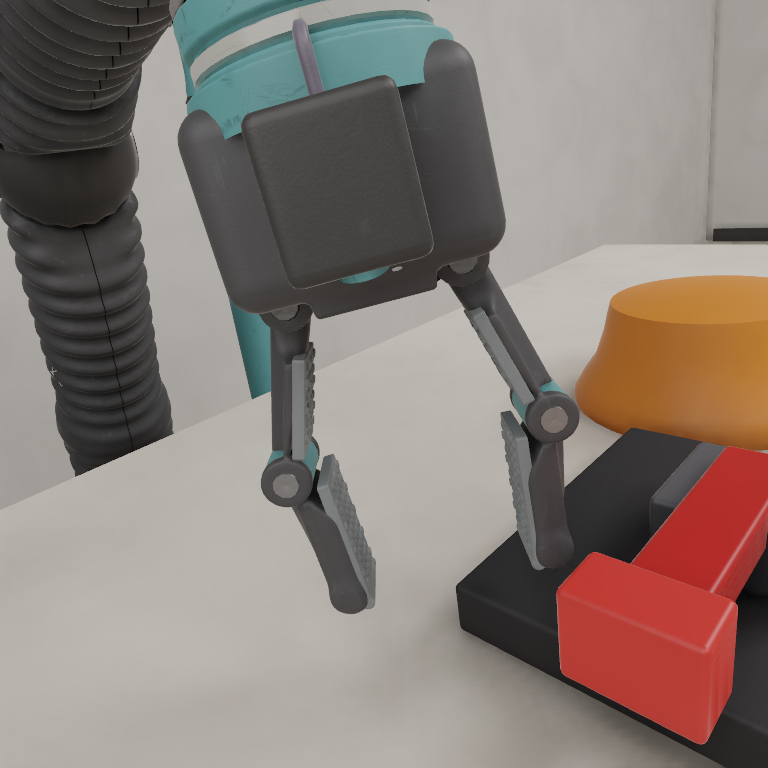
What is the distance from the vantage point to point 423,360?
509 millimetres

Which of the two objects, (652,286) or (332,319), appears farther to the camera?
(332,319)

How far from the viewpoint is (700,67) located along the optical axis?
13.192 feet

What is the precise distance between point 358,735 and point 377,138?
0.557 feet

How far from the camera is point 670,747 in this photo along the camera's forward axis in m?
0.174

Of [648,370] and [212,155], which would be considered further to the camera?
[648,370]

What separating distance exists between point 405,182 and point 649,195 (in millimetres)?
4120

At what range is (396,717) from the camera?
0.195 m

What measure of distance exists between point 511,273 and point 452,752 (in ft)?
9.125

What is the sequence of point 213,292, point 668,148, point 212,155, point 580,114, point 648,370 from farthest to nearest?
1. point 668,148
2. point 580,114
3. point 213,292
4. point 648,370
5. point 212,155

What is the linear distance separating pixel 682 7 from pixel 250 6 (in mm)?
4529

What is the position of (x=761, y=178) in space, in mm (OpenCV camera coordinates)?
(2532, -1379, 4200)

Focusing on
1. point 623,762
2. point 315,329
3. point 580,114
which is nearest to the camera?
point 623,762

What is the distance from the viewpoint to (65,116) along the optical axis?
1.181 feet

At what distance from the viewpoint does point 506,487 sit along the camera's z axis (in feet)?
1.021

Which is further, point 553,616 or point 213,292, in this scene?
point 213,292

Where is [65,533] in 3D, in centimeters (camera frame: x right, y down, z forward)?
(-16.8, 7.9, 32.9)

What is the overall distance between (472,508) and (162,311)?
1.541 meters

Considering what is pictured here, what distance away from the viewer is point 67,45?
0.886ft

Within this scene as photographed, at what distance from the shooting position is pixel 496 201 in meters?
0.148

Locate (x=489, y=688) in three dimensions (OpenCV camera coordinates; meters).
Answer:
(0.034, 0.097, 0.200)

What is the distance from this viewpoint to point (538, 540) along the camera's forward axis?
0.186 meters

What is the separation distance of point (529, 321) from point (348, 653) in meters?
0.406
